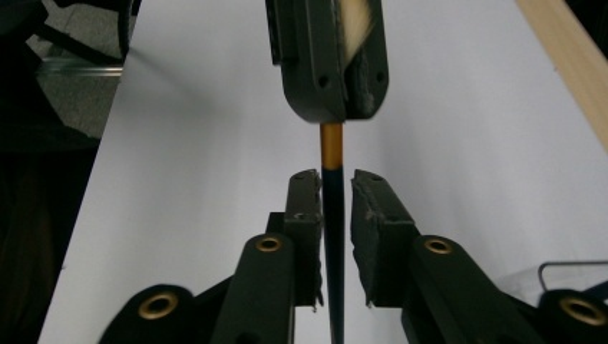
### Distance of the spot at pixel column 119, row 194 from the lens, in cm? Tell me briefly.
Roughly 27.8cm from the viewpoint.

### I need to know if the spot at pixel column 547, row 165 is closer than 40cm to the camera.
Yep

### Which of these two is further from the camera: the spot at pixel column 139, row 93, the spot at pixel column 496, row 298? Tell me briefly.
The spot at pixel column 139, row 93 sits farther back.

### How far does the camera sit from the spot at pixel column 482, row 50, in cm? Tell me briefly.
38.4cm, roughly.

### How far away does the spot at pixel column 247, row 191 sit from the point where this was shot, in cm? Tell me briefly.
Roughly 28.3cm from the viewpoint.

### Tell me how far into the scene the spot at pixel column 115, row 136 sits, measured from the camera. Report lengths in cm. Tell me briefly.
It's about 30.7cm away.

### Give an estimate of the distance between the spot at pixel column 139, row 93 and the spot at pixel column 119, row 194. Report lengths in cm. Tell me briefly.
Around 11.9cm.

